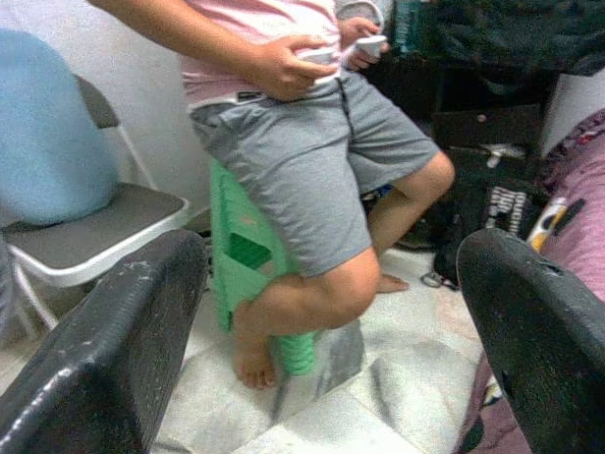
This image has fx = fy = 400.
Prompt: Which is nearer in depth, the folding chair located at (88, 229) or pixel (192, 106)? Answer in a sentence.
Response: The nearer one is pixel (192, 106).

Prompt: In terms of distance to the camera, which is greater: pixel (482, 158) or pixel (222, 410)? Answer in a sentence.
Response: The farther one is pixel (482, 158).

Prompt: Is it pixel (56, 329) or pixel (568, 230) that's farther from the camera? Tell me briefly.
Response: Probably pixel (568, 230).

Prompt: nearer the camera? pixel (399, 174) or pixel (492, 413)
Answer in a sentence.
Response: That would be pixel (492, 413).

